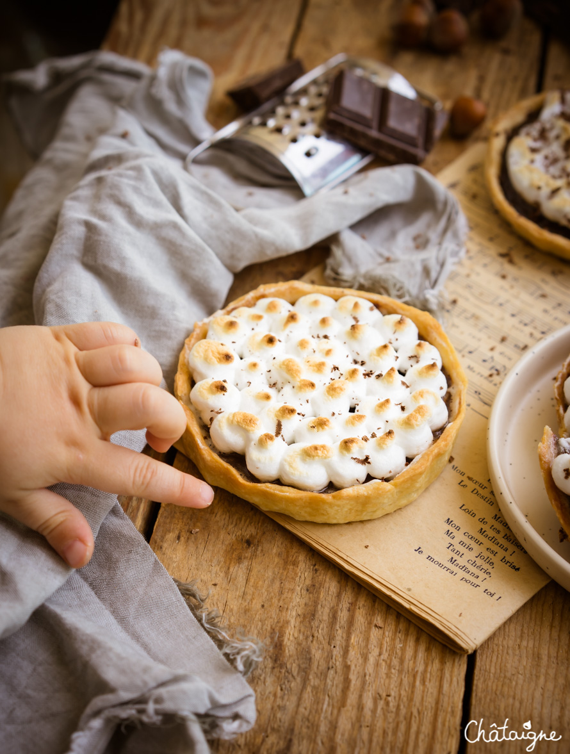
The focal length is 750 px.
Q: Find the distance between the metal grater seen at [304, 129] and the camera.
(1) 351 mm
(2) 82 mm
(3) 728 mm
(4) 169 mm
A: 1
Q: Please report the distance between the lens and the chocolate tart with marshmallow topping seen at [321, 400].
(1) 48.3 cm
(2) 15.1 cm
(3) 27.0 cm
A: 3
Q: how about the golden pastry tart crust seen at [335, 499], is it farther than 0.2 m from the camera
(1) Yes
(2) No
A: 1
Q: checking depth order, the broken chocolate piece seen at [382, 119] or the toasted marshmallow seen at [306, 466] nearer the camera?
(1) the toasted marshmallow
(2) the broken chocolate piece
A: 1
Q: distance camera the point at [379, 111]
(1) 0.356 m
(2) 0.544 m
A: 1
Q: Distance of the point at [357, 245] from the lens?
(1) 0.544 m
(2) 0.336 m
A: 2
